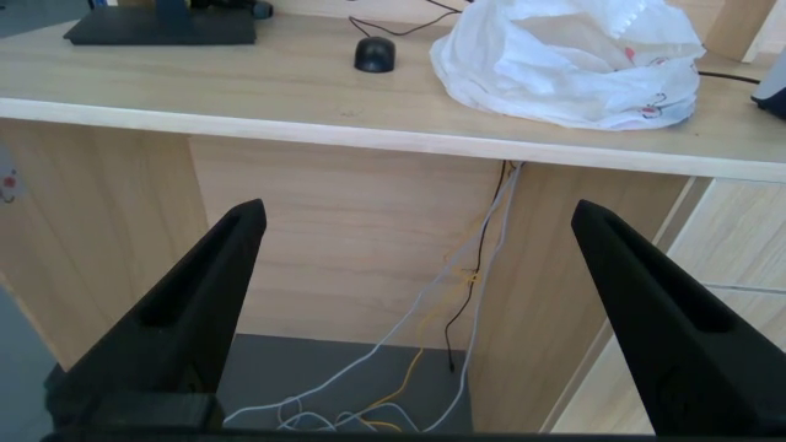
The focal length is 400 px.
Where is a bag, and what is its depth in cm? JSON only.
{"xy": [520, 59], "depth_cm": 31.9}
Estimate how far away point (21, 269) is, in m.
0.559
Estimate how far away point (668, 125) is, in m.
0.402
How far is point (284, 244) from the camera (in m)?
1.064
